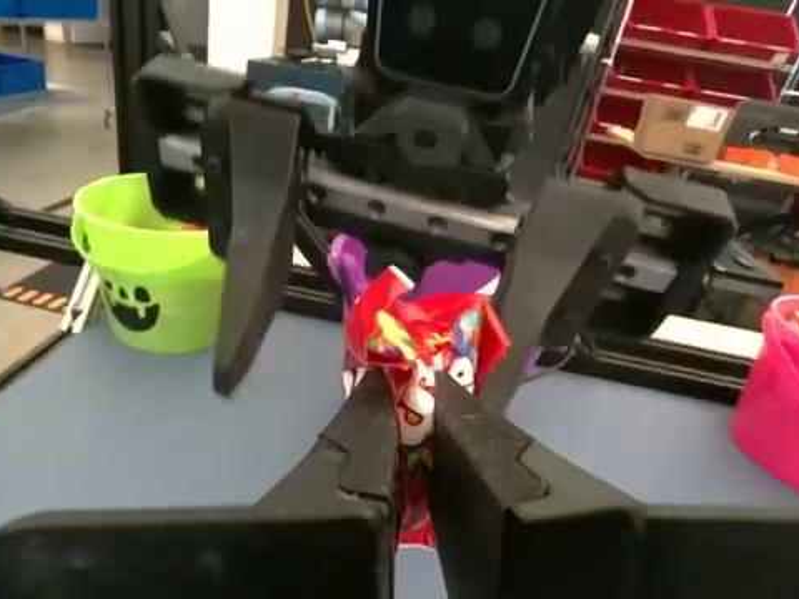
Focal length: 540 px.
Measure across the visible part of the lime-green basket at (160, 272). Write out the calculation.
Physical size: about 16.7 cm
Edges: (114, 176), (191, 350)
Size in pixels = sqrt((191 - 114)^2 + (350 - 176)^2) = 190 px
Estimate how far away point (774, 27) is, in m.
3.32
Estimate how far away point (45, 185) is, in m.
2.89
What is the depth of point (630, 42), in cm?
345.6
